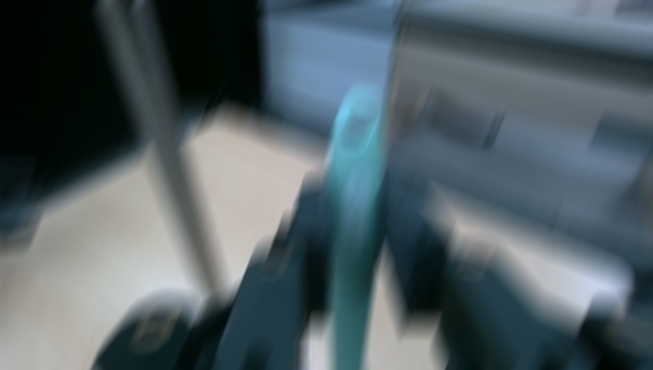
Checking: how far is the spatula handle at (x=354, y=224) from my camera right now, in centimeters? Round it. 11
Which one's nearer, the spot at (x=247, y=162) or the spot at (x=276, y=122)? spot at (x=247, y=162)
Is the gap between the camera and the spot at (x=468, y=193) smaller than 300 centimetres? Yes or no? yes
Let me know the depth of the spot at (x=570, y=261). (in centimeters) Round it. 48
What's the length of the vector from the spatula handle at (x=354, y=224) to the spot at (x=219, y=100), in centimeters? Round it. 170
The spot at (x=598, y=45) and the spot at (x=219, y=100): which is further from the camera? spot at (x=219, y=100)
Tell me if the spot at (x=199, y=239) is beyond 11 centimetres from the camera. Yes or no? yes
